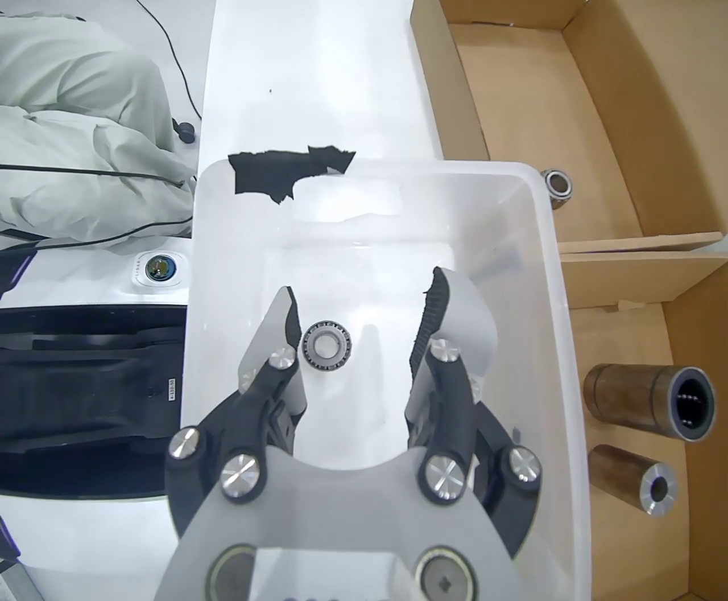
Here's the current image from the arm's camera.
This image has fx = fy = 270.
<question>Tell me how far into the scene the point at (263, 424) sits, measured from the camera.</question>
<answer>6.9 centimeters</answer>
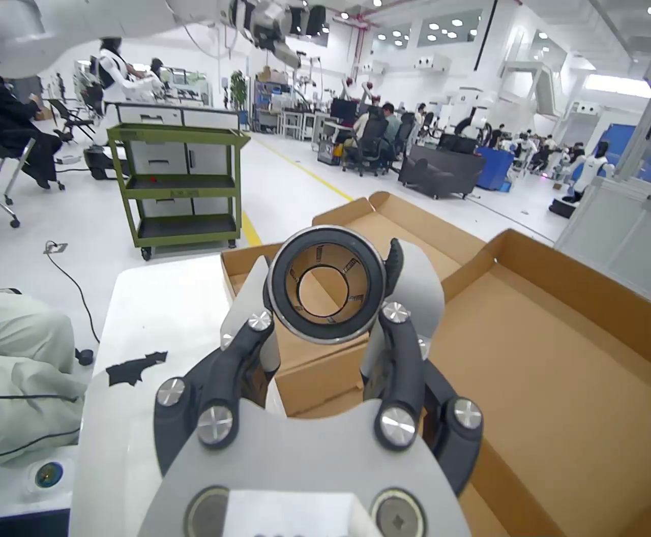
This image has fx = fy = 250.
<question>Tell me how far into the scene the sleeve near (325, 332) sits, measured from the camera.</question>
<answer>10.5 centimeters</answer>
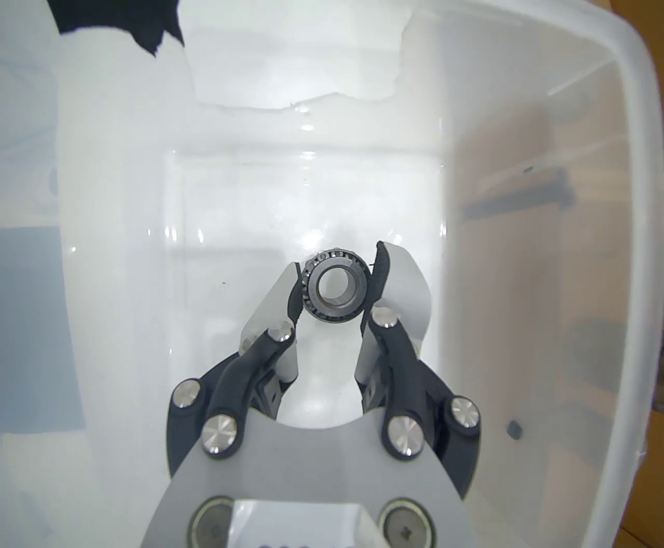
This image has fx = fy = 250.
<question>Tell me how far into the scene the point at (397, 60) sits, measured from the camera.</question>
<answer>15.0 centimeters</answer>
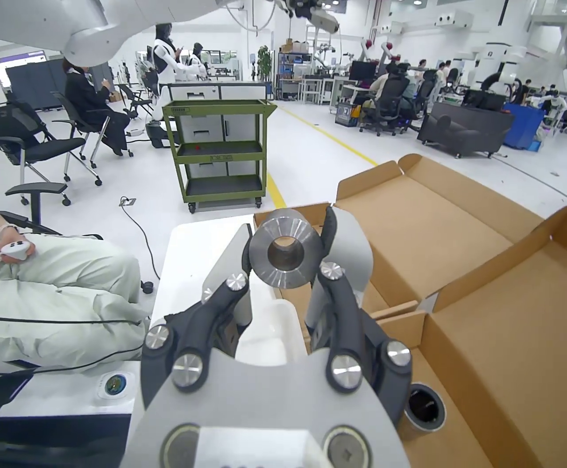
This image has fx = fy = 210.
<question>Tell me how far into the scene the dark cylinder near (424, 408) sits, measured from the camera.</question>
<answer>22.2 centimeters</answer>
